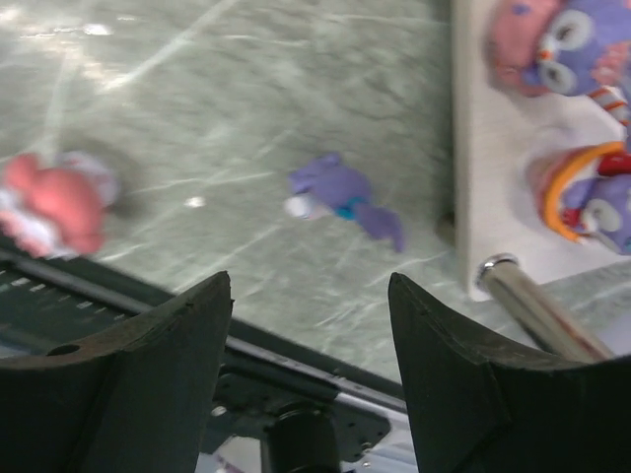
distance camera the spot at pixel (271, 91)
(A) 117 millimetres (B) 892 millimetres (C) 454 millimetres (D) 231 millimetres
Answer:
(D)
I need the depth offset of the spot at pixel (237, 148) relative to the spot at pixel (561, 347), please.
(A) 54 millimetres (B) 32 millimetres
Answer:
(A)
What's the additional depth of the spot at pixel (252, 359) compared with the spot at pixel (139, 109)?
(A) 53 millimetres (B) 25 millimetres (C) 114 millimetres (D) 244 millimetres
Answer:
(C)
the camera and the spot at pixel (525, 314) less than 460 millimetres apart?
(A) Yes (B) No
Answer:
(A)
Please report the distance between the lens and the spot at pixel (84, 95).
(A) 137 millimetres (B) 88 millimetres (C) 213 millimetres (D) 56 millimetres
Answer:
(C)
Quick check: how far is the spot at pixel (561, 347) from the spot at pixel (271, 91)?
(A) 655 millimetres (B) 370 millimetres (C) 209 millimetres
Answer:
(C)
